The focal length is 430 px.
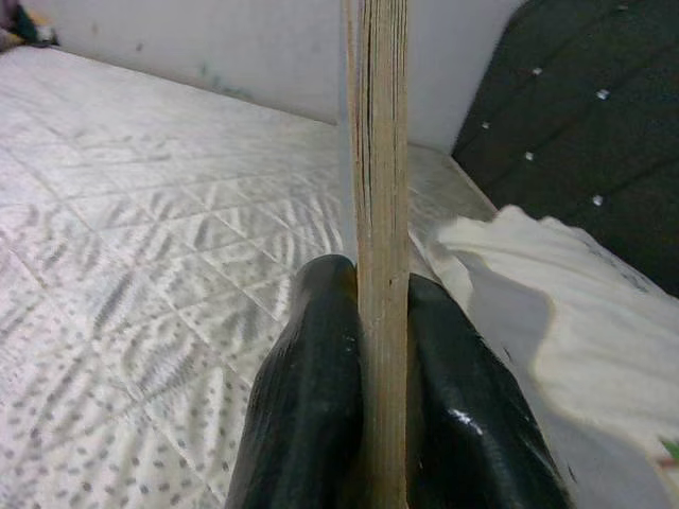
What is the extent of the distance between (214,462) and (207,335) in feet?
0.518

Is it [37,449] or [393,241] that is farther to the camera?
[37,449]

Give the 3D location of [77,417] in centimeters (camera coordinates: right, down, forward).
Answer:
(-23.4, 14.7, 38.0)

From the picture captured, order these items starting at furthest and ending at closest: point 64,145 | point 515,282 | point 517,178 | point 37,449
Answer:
1. point 517,178
2. point 64,145
3. point 515,282
4. point 37,449

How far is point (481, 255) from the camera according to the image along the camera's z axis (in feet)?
2.170

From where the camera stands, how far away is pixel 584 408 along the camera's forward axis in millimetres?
436

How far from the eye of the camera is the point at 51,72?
106.5 centimetres

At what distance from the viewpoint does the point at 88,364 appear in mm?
426

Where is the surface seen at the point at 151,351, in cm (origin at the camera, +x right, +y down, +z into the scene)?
(-20.5, 10.7, 46.1)

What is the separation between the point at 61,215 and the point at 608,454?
0.726m

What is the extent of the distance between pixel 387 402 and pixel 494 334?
552 mm

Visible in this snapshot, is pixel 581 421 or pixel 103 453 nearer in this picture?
pixel 103 453

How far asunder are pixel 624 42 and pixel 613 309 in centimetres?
64.0

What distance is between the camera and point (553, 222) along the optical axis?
2.449 feet

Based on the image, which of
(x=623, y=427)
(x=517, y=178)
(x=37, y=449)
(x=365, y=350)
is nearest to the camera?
(x=365, y=350)

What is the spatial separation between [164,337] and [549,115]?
982 mm

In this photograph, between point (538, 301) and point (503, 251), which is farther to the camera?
point (503, 251)

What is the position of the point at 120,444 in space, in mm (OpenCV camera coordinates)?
(-192, 167, 371)

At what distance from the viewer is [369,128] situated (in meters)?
0.072

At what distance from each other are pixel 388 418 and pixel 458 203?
111.1 cm

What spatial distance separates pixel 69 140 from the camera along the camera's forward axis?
2.625 ft

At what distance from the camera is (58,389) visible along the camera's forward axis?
0.396 meters

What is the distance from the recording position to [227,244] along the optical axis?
2.195 feet
